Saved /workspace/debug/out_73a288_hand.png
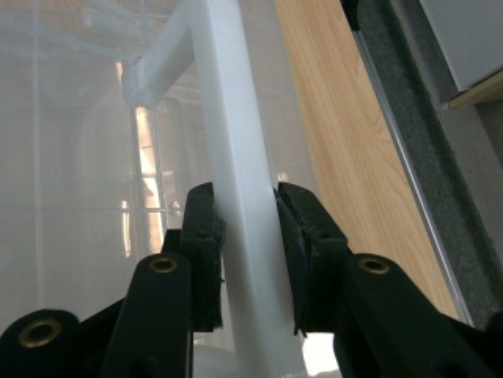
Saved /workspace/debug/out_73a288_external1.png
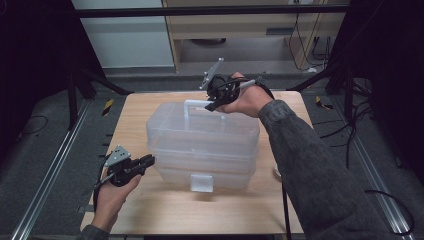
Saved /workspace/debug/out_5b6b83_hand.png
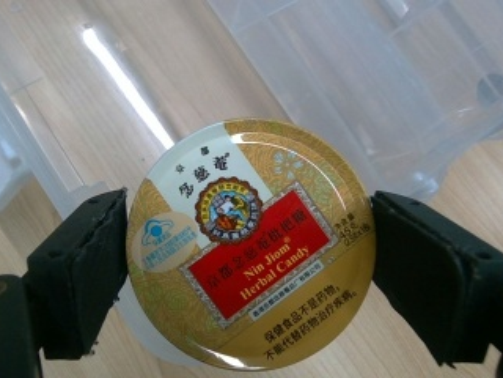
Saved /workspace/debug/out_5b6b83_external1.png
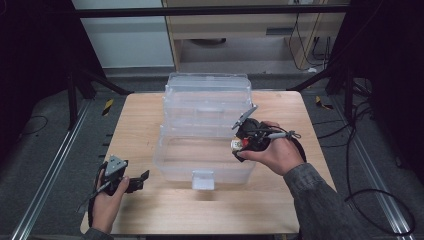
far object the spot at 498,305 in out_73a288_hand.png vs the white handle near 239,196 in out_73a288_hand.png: The spot at 498,305 in out_73a288_hand.png
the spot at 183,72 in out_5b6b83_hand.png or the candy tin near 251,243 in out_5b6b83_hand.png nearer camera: The candy tin near 251,243 in out_5b6b83_hand.png
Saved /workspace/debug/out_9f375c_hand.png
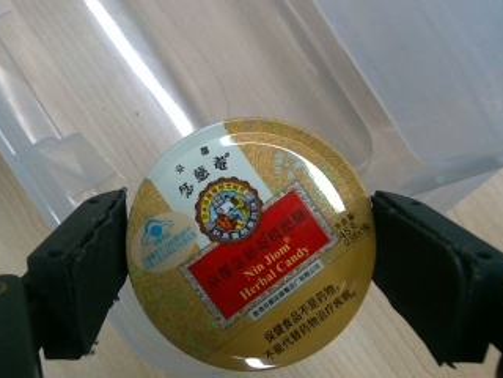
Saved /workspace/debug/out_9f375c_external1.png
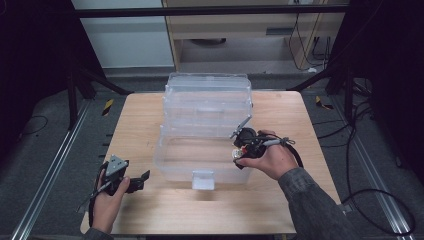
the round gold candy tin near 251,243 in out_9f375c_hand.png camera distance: 85 millimetres
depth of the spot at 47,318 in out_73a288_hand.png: 56 millimetres
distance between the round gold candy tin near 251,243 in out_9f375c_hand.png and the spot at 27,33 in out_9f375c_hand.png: 210 millimetres
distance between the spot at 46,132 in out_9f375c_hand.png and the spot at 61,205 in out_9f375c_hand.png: 45 millimetres
